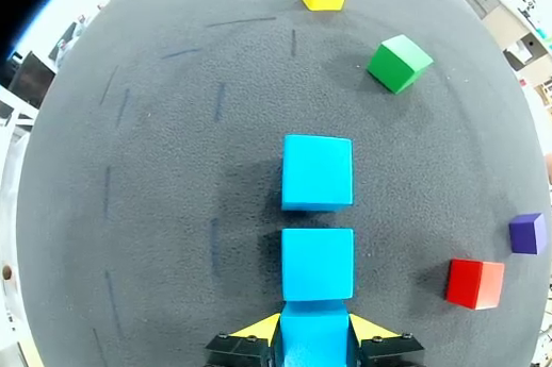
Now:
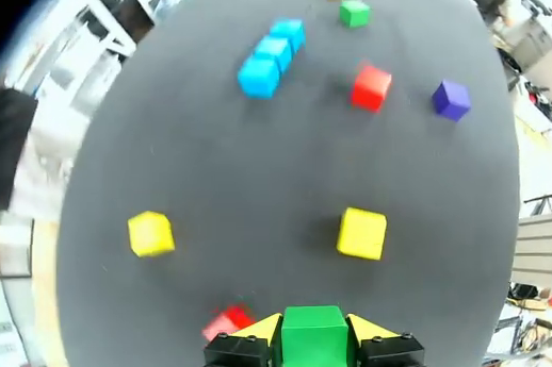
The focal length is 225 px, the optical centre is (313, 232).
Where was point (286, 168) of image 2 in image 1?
out of view
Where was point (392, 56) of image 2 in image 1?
[471, 164]
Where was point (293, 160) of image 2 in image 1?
out of view
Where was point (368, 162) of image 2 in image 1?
[461, 360]
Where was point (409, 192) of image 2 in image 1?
[487, 357]
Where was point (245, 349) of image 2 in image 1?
on the gripper
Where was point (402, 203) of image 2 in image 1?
out of view
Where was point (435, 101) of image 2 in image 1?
[514, 234]
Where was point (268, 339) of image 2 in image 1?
on the gripper
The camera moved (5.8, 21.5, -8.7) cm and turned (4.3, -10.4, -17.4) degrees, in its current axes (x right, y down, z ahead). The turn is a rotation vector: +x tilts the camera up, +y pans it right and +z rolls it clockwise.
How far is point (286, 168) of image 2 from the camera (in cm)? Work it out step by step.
Same point in image 1: out of view, so can't triangulate
Depth by eye: about 19.2 cm
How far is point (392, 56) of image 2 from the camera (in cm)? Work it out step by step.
Same point in image 1: (471, 164)
Lens distortion: too large to triangulate
Depth by eye: about 20.1 cm
